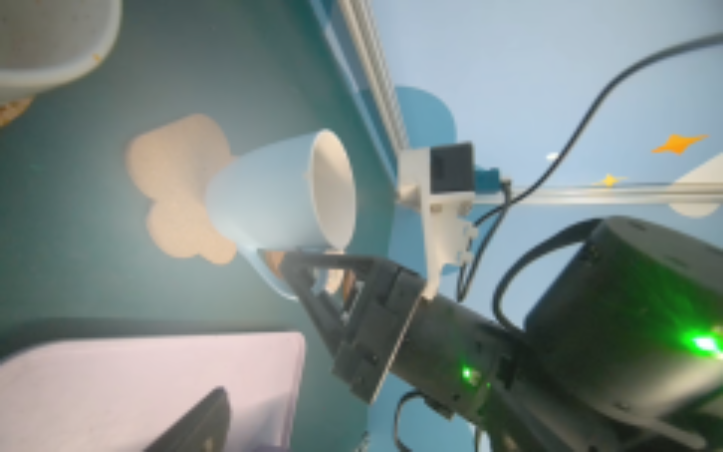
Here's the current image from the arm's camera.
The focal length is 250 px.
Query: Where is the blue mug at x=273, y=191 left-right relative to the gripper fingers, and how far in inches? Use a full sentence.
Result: For the fingers to line up with the blue mug at x=273, y=191, the hand should shift 2.0 inches to the left.
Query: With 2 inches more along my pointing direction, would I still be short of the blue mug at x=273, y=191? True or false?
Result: True
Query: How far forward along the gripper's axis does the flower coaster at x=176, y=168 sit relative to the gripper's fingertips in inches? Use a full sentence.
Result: Looking down the gripper's axis, the fingertips are behind the flower coaster at x=176, y=168 by 5.9 inches.
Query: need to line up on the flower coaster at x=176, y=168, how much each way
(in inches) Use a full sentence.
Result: The planar move that aligns the end effector with the flower coaster at x=176, y=168 is 5.6 inches to the left and 2.0 inches up.
